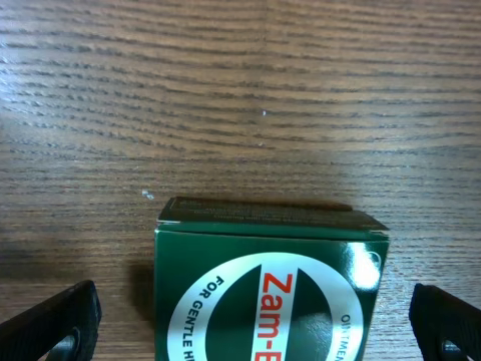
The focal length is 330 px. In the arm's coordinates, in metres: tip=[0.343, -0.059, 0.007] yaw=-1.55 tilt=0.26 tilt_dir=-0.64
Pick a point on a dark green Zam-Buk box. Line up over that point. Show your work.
Dark green Zam-Buk box: at (270, 267)
Where the gripper would land: (262, 298)
Offset right in the image: about 0.001 m
Offset up in the image: about 0.014 m
Image right, in the arm's axes = (cos(yaw), sin(yaw)) = (cos(-1.55), sin(-1.55)) = (0.021, -1.000)
Image up, in the arm's axes = (-sin(yaw), cos(yaw)) = (1.000, 0.021)
Move = offset right * image right + offset up * image up = 0.001 * (0.021, -1.000) + 0.014 * (1.000, 0.021) = (0.014, -0.001) m
Target = tip + move = (0.343, -0.059) + (0.014, -0.001) = (0.357, -0.060) m
Distance to move = sqrt(0.014^2 + (-0.001)^2) = 0.014 m
Lined up before the move (within 0.02 m)? 0.014 < 0.02, so yes
